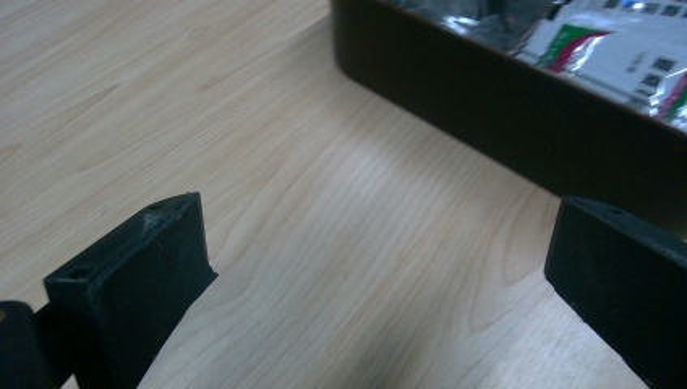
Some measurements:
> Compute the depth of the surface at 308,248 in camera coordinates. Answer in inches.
7.1
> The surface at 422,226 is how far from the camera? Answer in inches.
7.2
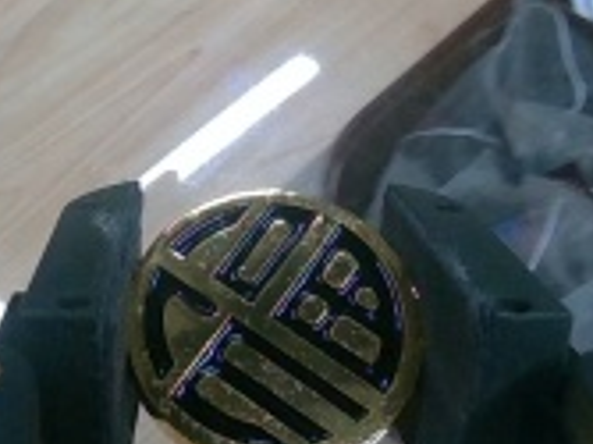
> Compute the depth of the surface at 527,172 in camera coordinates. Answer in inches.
8.5
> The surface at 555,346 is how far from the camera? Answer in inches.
3.0
